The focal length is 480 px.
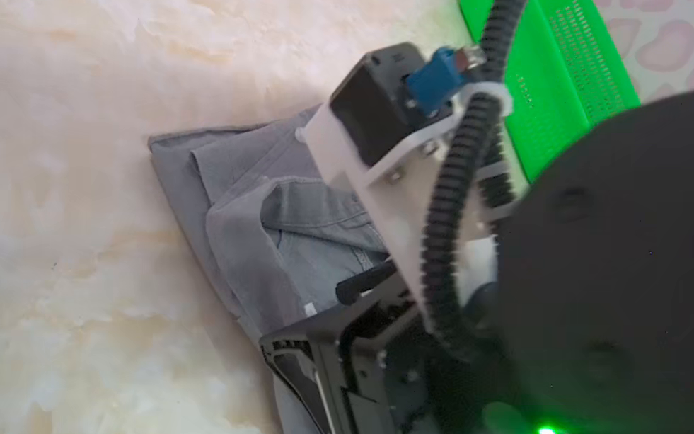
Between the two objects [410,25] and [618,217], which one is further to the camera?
[410,25]

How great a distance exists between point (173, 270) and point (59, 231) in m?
0.069

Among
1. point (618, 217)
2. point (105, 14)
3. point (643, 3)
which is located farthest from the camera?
point (643, 3)

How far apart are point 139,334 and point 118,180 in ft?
0.292

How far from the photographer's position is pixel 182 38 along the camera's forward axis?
349 millimetres

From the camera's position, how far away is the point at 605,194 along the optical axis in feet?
0.292

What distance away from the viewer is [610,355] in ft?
0.260

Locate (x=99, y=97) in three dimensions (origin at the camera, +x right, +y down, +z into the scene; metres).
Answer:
(-0.159, -0.071, 0.285)

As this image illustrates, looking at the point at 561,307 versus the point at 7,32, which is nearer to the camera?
the point at 561,307

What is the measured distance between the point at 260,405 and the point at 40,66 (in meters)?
0.237

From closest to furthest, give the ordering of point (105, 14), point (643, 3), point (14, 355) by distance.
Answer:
point (14, 355), point (105, 14), point (643, 3)

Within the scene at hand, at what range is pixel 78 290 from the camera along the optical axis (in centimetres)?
23.8

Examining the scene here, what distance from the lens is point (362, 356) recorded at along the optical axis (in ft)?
0.513

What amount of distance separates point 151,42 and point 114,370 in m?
0.215

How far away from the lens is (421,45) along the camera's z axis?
0.608 m

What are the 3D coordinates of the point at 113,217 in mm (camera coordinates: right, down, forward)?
(-140, 0, 266)

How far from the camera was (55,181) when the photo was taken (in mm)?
248

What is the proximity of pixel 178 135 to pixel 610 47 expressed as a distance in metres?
0.739

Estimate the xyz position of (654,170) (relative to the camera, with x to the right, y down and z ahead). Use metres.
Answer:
(0.049, -0.007, 0.085)

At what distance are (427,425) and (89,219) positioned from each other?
207 mm

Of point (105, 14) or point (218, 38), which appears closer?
point (105, 14)

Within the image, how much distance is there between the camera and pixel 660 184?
0.276 ft

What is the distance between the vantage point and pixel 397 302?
0.580ft
